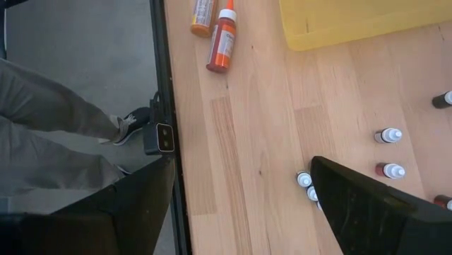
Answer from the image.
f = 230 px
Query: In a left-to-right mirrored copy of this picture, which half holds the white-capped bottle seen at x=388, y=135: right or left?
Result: left
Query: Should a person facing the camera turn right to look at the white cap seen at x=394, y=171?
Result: no
